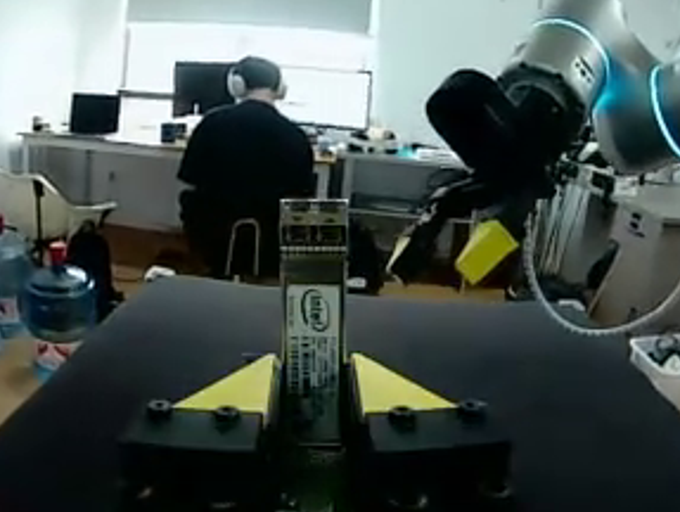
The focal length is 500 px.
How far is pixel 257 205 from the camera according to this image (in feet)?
6.037

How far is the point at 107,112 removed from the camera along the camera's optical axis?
98.58 inches

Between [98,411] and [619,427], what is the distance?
20.57 inches

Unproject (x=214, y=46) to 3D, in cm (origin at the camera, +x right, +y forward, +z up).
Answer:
(-78.8, 285.1, 129.9)

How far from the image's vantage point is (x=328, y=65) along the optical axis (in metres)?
2.888

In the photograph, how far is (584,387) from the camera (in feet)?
1.749

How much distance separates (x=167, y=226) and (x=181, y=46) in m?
1.200

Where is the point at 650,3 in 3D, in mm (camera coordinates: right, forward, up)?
(2078, 2488, 1535)

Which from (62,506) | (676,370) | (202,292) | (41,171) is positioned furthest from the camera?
(41,171)

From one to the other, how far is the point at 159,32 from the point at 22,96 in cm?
100.8

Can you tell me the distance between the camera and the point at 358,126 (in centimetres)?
298.7

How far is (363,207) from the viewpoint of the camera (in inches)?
112.14

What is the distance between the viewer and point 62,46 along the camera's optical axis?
8.405 ft

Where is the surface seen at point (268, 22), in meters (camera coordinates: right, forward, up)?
(-0.433, 2.800, 1.425)

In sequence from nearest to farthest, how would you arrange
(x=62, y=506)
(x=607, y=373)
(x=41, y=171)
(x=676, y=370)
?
1. (x=62, y=506)
2. (x=607, y=373)
3. (x=676, y=370)
4. (x=41, y=171)

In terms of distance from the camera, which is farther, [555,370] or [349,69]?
[349,69]

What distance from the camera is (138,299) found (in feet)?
2.157

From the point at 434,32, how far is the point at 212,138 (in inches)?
70.22

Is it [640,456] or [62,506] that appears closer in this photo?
[62,506]

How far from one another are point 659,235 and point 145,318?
6.084 ft

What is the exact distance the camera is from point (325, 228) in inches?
4.58

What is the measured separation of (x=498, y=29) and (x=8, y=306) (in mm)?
3078

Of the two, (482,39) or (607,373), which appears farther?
(482,39)
